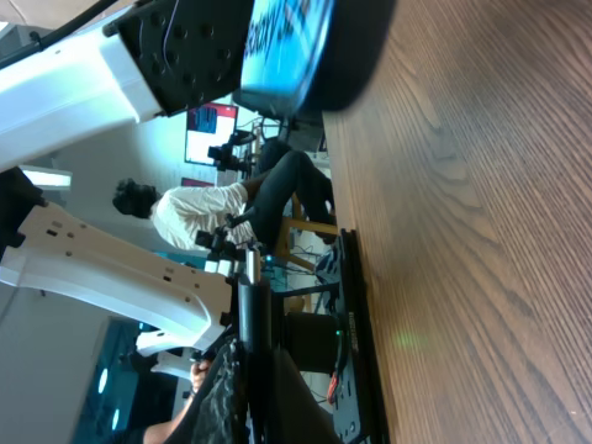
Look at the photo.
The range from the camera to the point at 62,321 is 3.886 m.
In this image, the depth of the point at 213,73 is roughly 0.205 m.
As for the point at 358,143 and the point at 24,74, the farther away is the point at 358,143.
